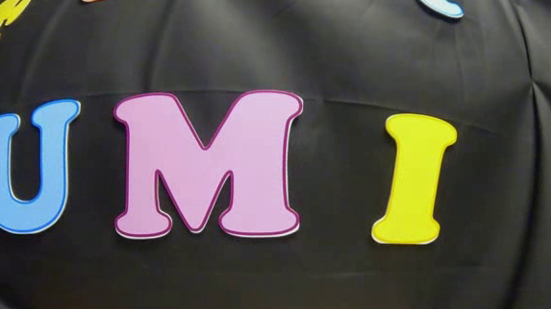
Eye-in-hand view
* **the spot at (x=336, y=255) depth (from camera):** 23.3 in.
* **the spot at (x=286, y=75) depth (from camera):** 23.5 in.
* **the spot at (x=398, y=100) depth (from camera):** 24.2 in.
